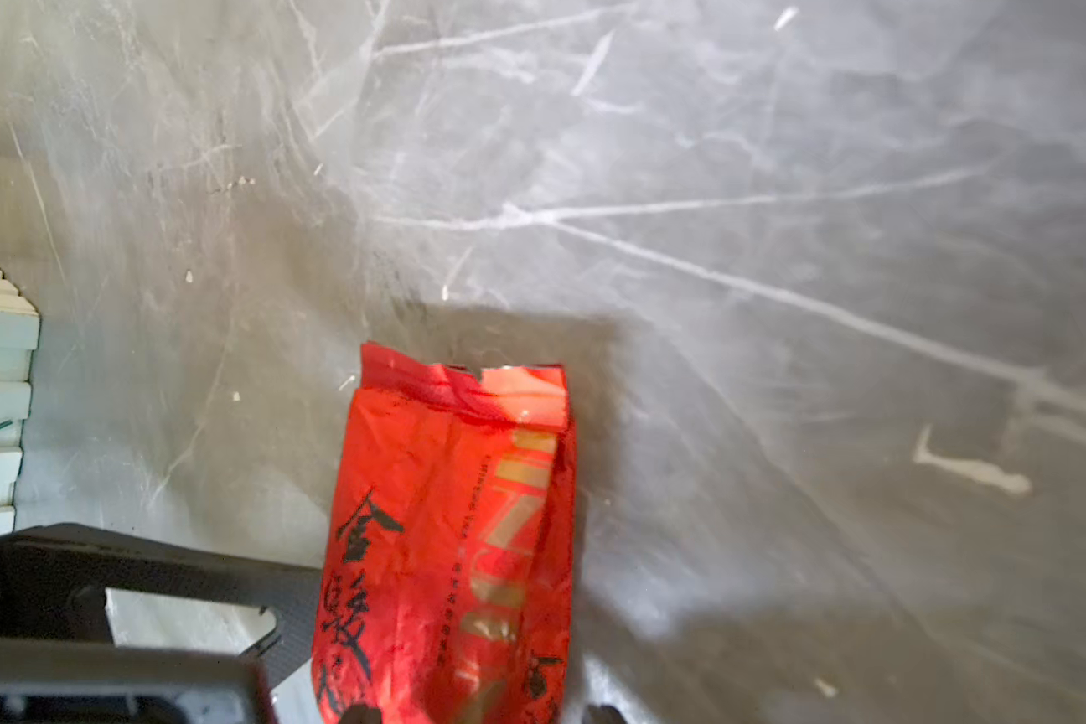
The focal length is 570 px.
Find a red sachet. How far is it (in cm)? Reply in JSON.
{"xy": [445, 604], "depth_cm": 11.2}
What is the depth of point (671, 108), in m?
0.106
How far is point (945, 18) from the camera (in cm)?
8.3
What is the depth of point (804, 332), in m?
0.093
